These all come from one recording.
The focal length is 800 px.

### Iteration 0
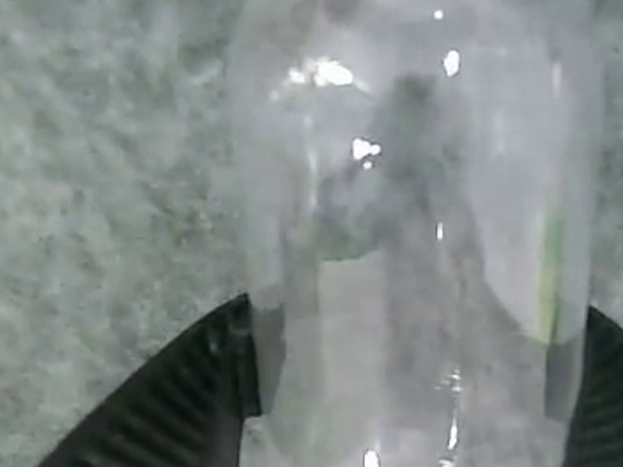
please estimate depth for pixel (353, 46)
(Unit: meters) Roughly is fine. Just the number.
0.10
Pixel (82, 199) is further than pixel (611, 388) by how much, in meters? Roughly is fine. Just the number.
0.02
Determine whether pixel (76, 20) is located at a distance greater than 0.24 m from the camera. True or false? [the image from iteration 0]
False

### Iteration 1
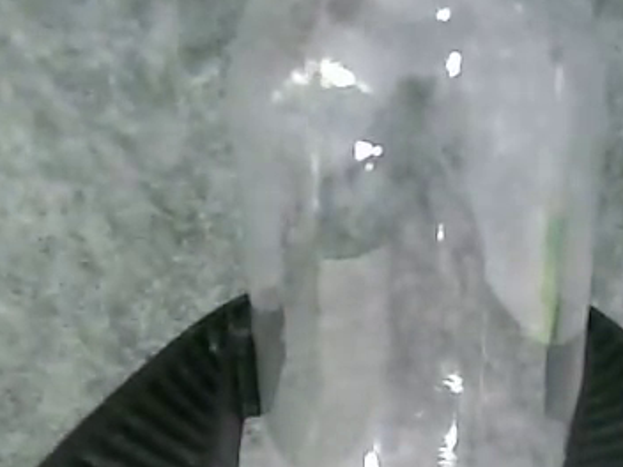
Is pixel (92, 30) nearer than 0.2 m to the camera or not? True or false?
True
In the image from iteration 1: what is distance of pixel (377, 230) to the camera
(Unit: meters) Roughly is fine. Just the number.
0.11

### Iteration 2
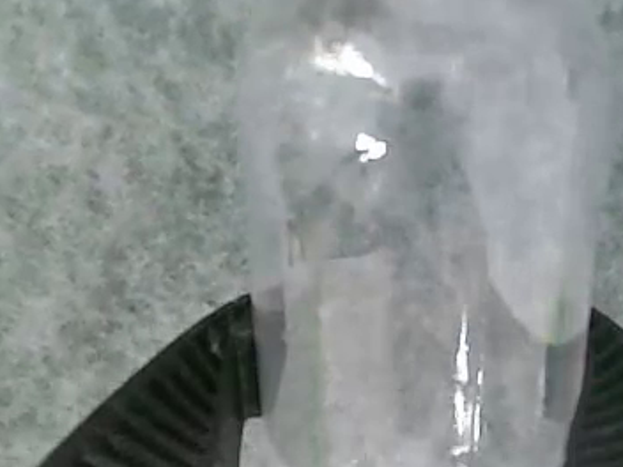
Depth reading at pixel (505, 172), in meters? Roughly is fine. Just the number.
0.11
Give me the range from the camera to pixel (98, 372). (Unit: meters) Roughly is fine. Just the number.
0.14
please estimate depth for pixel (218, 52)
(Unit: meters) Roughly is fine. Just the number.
0.11

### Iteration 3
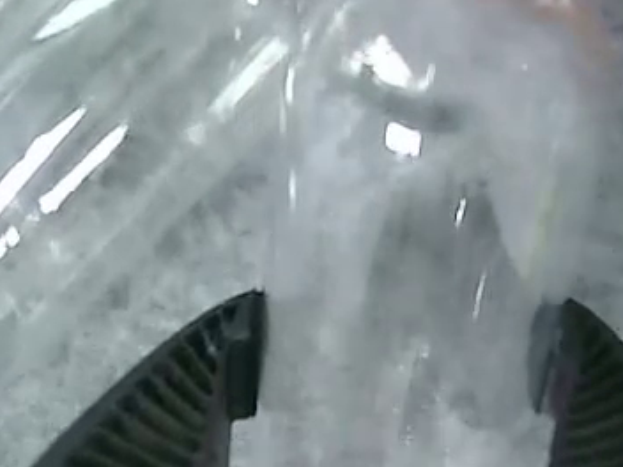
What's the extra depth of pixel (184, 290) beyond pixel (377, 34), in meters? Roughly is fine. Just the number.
0.04
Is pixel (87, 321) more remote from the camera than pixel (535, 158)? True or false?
True
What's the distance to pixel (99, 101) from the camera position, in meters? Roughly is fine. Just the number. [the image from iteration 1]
0.12
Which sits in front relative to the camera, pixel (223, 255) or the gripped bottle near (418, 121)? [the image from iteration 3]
gripped bottle near (418, 121)
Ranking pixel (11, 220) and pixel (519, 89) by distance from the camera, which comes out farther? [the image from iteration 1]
pixel (11, 220)
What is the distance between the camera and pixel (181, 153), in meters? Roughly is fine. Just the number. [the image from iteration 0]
0.12
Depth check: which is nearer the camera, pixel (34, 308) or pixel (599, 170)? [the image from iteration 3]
pixel (599, 170)
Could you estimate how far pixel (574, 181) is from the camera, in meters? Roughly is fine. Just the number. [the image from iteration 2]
0.11
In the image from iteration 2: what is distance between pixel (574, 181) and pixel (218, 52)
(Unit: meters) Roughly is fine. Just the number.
0.05
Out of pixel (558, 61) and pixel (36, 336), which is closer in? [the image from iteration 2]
pixel (558, 61)
